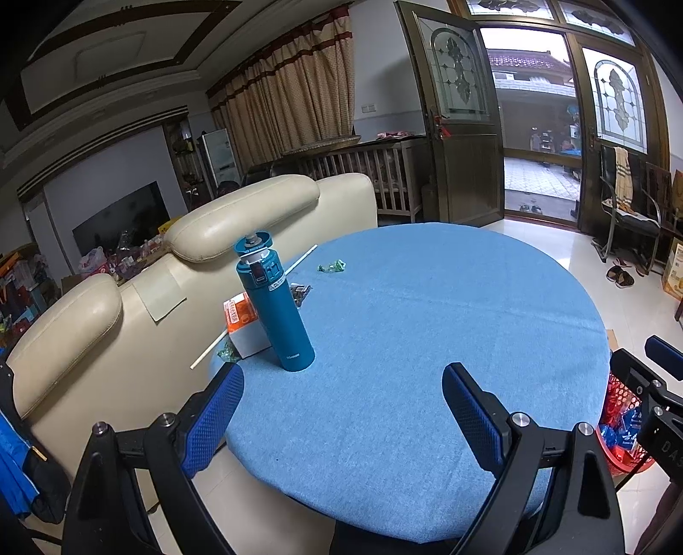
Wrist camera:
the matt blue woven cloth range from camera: 47.0 centimetres.
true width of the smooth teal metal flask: 6.0 centimetres.
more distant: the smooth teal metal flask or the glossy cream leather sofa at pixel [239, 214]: The glossy cream leather sofa.
